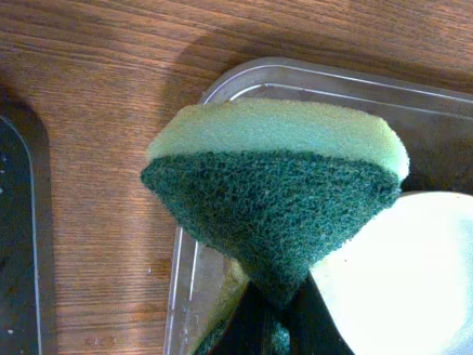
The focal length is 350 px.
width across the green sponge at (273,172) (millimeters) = 45
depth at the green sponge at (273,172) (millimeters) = 72
